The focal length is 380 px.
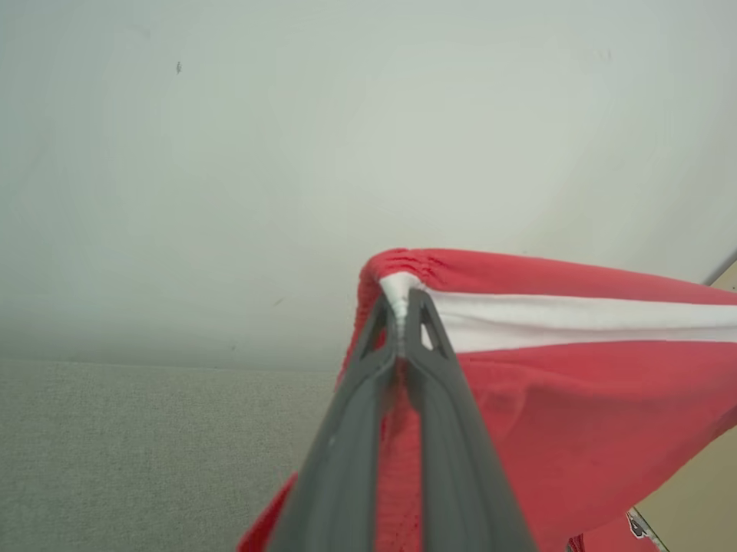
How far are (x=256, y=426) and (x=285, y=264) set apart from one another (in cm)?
21.5

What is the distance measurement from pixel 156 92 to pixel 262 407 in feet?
1.087

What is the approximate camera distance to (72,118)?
0.352 m

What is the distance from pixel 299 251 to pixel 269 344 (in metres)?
0.164

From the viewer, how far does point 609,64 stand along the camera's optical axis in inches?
18.46

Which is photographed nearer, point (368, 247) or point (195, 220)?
point (195, 220)

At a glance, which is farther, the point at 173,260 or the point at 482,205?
the point at 482,205

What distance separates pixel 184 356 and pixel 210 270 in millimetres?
142

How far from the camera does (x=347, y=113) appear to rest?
43.7 centimetres

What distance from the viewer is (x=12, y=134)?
1.116ft

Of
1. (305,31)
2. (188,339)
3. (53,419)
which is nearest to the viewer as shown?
(53,419)

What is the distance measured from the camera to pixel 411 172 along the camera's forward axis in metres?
0.500

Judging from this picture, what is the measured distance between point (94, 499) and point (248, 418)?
0.479ft

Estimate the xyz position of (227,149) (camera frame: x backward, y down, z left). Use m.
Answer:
(-0.416, -0.135, 0.150)

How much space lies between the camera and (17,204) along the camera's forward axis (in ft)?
1.207

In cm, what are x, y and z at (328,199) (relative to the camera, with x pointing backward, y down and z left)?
(-48.9, -9.8, 5.0)

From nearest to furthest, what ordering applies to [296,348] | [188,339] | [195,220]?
[195,220] → [188,339] → [296,348]

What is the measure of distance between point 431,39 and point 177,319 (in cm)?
45.7

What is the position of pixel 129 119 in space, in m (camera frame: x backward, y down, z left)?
(-0.370, -0.148, 0.226)

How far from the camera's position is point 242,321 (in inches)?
21.25

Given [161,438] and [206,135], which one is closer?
[161,438]

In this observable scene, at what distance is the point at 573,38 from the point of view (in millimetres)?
439

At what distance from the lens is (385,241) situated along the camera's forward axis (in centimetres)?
54.8
